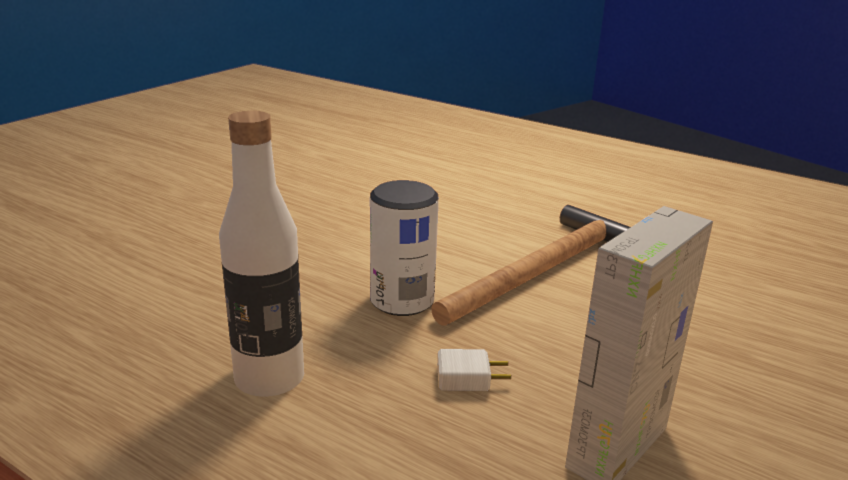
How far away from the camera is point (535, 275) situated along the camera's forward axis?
79.2cm

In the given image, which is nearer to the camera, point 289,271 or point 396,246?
point 289,271

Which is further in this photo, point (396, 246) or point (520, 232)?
point (520, 232)

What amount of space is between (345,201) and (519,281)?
12.09 inches

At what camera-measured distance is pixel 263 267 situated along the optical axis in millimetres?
556

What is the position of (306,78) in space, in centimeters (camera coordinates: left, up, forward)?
(25.0, 34.4, 155.8)

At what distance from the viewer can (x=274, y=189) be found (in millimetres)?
554

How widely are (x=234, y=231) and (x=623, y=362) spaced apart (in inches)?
11.60

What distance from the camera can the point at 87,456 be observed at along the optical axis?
541 mm

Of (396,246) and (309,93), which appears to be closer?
(396,246)

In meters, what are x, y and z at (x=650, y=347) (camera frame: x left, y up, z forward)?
(-0.151, -0.072, 0.488)

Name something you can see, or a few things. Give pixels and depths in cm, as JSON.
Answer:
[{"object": "charger", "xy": [466, 370], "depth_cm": 61.7}, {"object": "hammer", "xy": [529, 264], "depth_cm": 78.3}]

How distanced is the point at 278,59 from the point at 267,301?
8.929 feet

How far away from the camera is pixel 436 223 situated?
2.307ft

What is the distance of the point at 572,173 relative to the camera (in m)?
1.098

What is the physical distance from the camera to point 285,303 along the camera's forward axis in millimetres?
580

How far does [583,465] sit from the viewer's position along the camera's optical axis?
1.743 ft

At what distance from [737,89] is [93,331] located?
3874 millimetres
